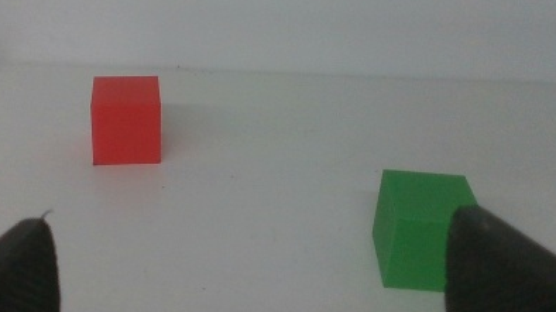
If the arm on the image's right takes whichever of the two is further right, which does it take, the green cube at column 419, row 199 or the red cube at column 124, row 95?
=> the green cube
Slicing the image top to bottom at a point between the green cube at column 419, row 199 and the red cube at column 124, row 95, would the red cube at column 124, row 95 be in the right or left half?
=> left
